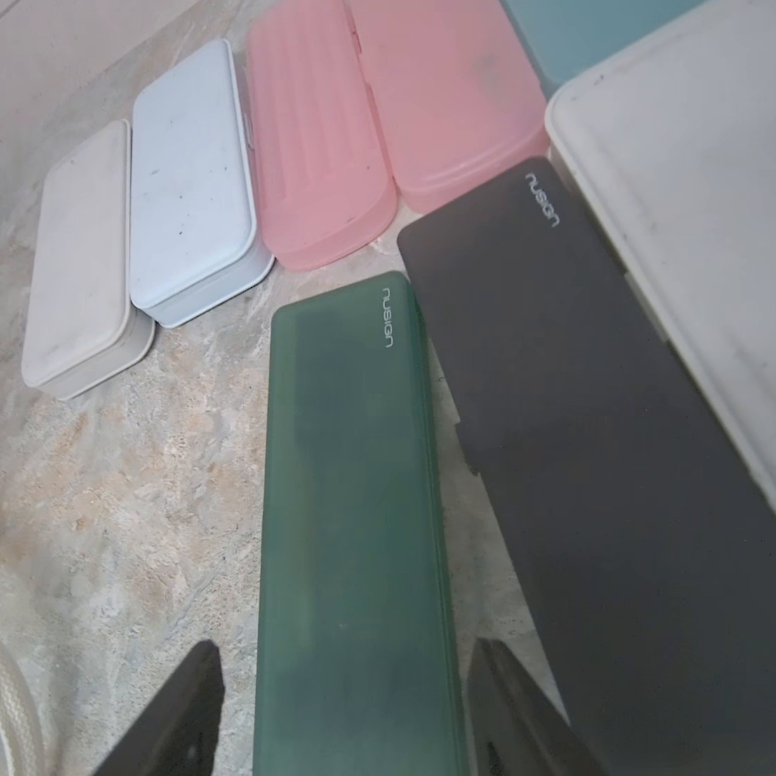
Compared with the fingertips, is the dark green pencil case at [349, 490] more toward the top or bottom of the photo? top
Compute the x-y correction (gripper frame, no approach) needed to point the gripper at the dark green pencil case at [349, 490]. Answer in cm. 0.1 left and 2.4 down
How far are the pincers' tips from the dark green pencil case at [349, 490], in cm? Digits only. 8.3
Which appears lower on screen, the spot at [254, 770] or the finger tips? the spot at [254, 770]
